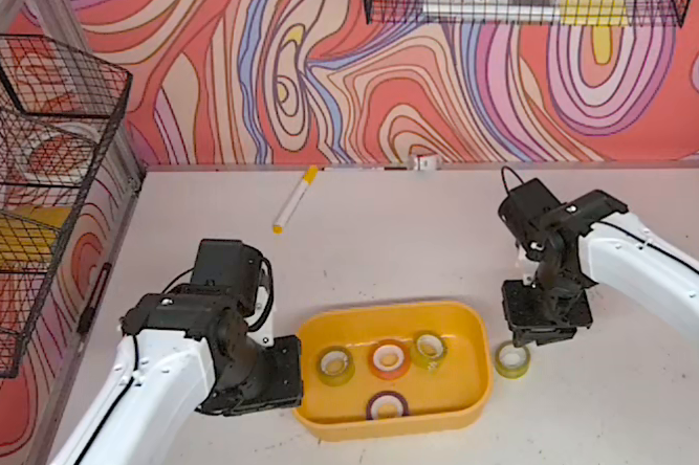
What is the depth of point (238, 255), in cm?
69.8
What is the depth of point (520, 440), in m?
0.94
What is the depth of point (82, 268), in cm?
111.9
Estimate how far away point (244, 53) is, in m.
1.10
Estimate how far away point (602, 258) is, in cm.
71.9
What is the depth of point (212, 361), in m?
0.59
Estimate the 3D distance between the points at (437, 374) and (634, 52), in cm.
54.1
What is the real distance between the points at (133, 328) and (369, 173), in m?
0.68
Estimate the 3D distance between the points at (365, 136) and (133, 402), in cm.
76.3
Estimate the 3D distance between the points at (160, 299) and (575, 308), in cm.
46.0
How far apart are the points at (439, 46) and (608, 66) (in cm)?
25.0
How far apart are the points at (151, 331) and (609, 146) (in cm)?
84.2
